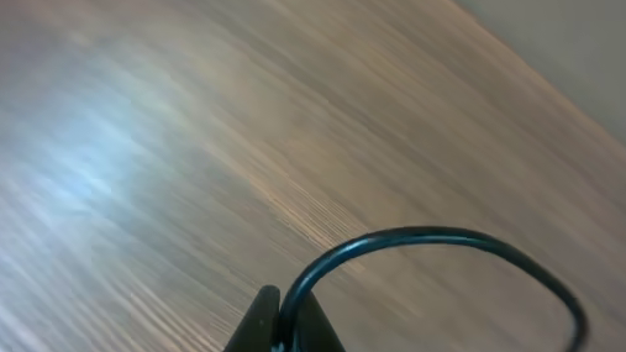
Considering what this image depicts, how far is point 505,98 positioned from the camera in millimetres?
514

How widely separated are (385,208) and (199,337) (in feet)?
0.707

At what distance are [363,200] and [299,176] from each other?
71 mm

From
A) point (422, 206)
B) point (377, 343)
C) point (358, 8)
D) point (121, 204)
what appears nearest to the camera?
point (121, 204)

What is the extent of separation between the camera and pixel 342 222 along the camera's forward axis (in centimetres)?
39.7

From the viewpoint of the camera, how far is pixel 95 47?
365 mm

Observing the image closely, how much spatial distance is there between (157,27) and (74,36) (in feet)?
0.252

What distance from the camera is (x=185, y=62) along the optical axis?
39.0 cm

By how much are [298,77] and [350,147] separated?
9.3 cm

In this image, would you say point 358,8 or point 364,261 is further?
point 358,8

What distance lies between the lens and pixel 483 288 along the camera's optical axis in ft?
1.405

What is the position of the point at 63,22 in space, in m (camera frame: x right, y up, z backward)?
(-0.238, 0.146, -0.361)

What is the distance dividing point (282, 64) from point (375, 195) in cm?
17.0

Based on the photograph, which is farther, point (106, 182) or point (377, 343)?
point (377, 343)

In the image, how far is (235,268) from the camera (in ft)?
1.157

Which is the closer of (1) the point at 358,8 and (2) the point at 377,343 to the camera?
(2) the point at 377,343

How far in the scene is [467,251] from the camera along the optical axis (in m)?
0.434

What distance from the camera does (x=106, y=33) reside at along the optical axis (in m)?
0.372

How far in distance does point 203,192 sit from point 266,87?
0.421ft

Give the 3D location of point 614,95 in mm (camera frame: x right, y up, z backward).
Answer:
(384, 103, -528)

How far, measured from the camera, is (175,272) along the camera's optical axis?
1.104 feet

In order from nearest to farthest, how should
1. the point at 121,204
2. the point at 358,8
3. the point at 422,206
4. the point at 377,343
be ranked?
the point at 121,204
the point at 377,343
the point at 422,206
the point at 358,8

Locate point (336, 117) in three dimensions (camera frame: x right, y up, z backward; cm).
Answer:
(2.4, 6.2, -42.8)
